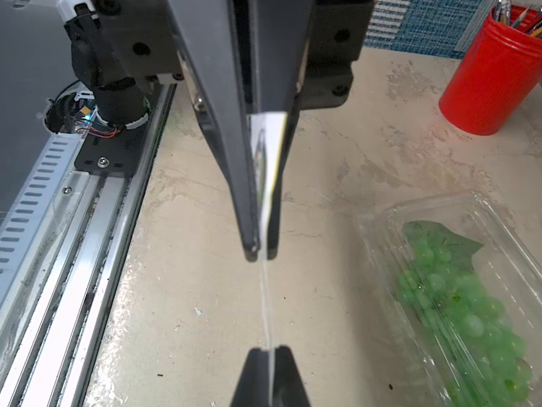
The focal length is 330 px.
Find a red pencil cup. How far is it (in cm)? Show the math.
Location: (506, 62)
Edge pixels: (470, 47), (527, 94)
Apparent size = sqrt((527 - 470)**2 + (94 - 47)**2) = 74 px
Actual size ~ 10.6 cm
Depth = focal length * actual size / apparent size = 330 * 10.6 / 74 = 47.3 cm
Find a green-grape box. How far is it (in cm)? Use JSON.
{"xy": [523, 380], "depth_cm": 28.3}
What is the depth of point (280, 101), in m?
0.101
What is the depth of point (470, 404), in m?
0.286
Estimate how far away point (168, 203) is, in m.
0.399
